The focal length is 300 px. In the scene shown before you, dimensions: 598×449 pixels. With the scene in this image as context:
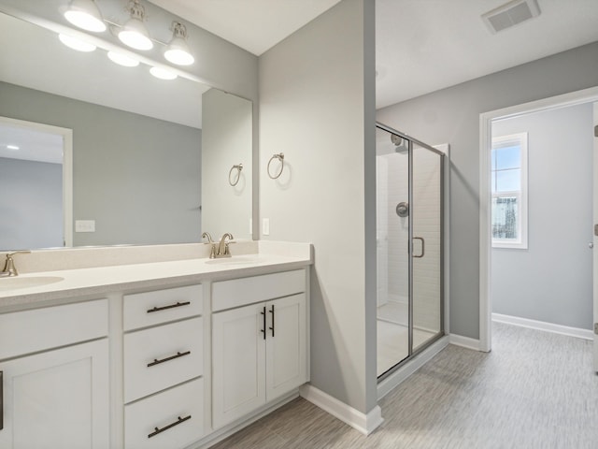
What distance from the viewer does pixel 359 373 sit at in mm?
1697

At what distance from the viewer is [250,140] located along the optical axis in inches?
91.1

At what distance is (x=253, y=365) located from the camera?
1630mm

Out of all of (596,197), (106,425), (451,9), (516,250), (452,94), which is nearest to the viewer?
(106,425)

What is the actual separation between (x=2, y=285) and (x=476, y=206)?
3.26m

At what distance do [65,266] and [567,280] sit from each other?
168 inches

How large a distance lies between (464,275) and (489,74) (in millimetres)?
1835

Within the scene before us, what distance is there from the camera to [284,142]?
2.13 meters

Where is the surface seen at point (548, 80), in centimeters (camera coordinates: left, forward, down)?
(-201, 241, -115)

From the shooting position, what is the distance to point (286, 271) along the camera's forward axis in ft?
5.97

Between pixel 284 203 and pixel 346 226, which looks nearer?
pixel 346 226

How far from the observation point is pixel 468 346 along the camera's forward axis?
9.04 feet

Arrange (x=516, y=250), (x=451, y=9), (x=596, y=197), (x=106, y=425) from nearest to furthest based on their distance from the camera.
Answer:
(x=106, y=425), (x=451, y=9), (x=596, y=197), (x=516, y=250)

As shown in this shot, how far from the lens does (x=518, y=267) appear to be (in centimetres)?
339

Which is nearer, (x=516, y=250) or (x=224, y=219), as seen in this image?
(x=224, y=219)

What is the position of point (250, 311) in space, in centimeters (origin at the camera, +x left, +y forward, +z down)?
(26, 163, 47)

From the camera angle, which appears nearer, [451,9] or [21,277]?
[21,277]

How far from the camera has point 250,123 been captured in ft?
7.61

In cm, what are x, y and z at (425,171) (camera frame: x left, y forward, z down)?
(-121, 287, -51)

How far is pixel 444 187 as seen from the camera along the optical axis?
9.58 feet

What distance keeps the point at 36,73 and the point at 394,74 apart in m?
2.54

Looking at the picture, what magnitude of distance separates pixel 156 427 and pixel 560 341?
3494 mm

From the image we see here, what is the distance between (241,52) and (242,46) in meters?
0.05
